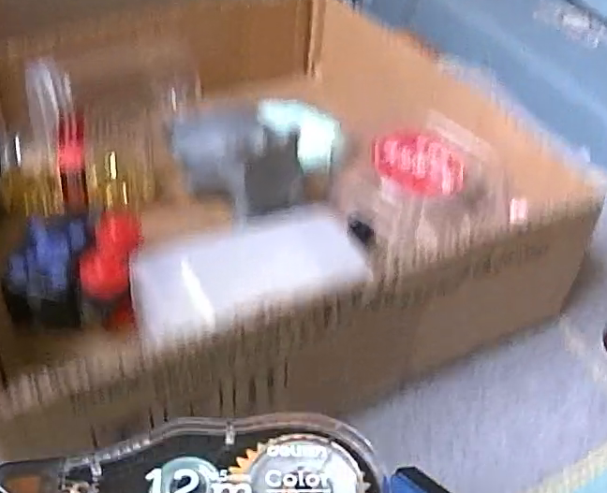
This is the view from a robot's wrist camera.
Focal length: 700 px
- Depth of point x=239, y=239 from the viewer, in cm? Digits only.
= 26.3
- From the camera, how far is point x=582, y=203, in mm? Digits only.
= 265
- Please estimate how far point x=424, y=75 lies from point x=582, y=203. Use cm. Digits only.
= 12.9
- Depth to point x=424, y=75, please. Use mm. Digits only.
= 361
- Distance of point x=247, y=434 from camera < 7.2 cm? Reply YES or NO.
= NO.
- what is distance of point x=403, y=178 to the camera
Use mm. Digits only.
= 302
